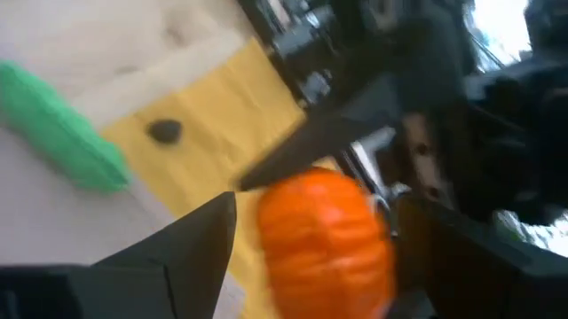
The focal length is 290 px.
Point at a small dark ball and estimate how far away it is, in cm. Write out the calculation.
Location: (164, 128)
Endpoints: (164, 120), (164, 143)
Span in pixels = 143 − 120 = 23 px
Physical span ≈ 2.0 cm
Distance from the camera = focal length × physical span ÷ span in pixels = 290 × 2.0 ÷ 23 = 25.2 cm
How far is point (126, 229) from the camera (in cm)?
20.9
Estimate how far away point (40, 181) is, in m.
0.18
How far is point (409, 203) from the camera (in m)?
0.09
